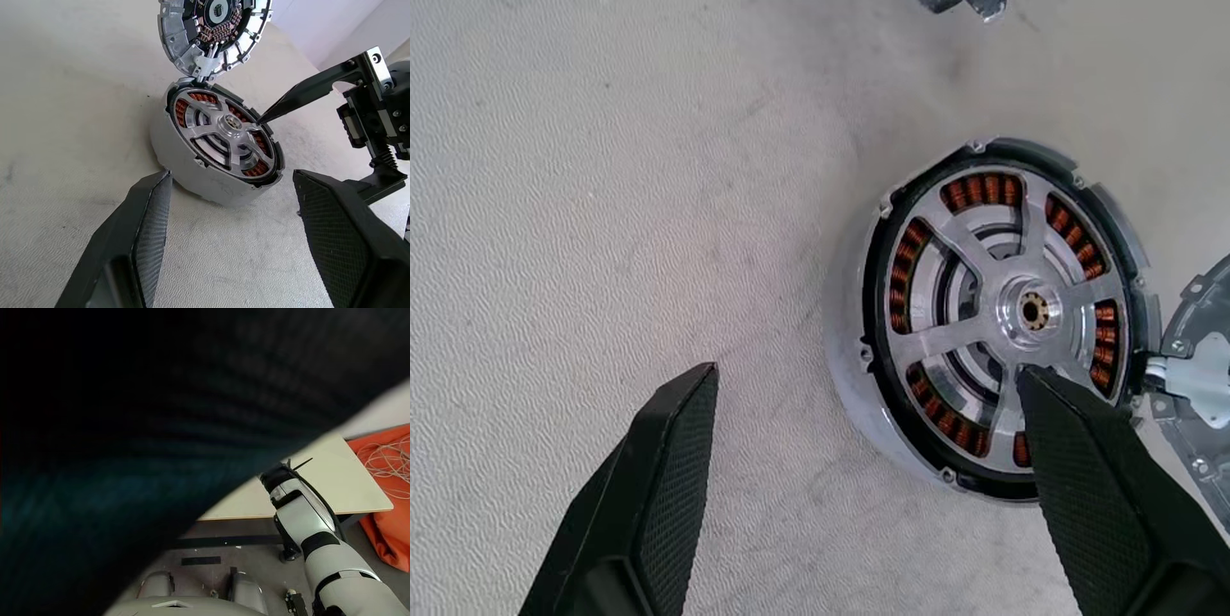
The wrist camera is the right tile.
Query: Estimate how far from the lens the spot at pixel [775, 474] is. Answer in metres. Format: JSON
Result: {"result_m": 0.127}
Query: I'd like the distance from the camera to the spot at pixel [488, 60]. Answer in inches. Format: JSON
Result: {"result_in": 4.8}
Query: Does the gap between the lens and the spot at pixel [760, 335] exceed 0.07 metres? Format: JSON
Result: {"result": true}
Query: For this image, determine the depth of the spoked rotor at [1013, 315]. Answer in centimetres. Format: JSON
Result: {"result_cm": 12.5}
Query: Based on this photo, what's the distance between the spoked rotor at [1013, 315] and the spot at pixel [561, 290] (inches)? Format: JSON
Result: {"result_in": 4.3}
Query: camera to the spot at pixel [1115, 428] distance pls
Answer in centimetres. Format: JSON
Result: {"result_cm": 7.7}
